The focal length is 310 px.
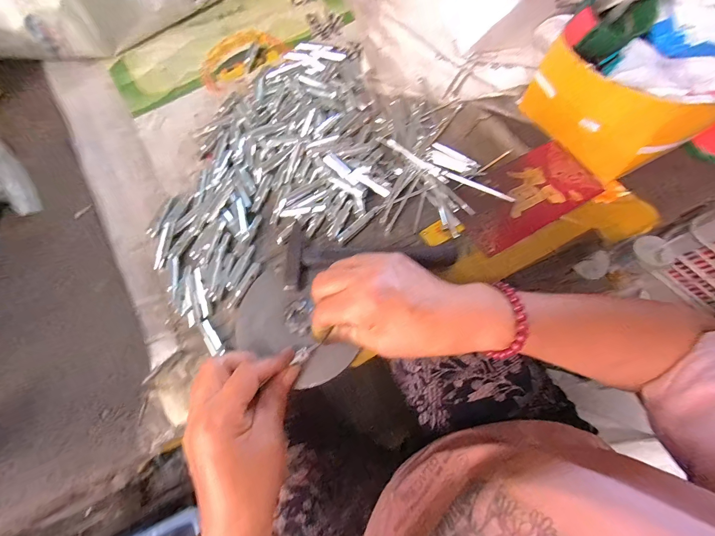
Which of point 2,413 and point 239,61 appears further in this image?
point 239,61

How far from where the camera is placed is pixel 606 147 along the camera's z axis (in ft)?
1.122

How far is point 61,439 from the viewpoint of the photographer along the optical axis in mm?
287

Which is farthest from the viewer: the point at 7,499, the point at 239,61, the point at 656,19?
the point at 239,61

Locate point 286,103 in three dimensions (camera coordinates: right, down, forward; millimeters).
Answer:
(-94, -219, 418)

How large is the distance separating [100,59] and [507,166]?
607mm

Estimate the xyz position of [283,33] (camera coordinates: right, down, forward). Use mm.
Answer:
(-113, -359, 481)

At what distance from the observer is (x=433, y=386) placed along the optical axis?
1.397 ft

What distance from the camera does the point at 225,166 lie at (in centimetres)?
38.8

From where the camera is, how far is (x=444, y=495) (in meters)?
0.327

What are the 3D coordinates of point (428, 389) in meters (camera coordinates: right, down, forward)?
(0.097, 0.166, 0.432)

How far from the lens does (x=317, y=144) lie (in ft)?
1.274

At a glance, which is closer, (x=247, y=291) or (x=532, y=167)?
(x=247, y=291)

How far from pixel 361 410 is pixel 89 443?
1.087ft

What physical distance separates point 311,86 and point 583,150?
13.60 inches

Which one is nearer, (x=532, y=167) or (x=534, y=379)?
(x=532, y=167)

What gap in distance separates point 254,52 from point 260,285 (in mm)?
369

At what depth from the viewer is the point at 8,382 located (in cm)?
30.5

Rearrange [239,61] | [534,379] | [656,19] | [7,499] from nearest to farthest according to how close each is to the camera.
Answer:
[7,499] < [656,19] < [534,379] < [239,61]

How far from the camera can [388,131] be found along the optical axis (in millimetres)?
407

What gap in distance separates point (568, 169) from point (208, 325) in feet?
1.450

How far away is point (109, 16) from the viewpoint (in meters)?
0.449

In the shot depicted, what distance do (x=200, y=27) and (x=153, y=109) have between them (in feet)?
0.561
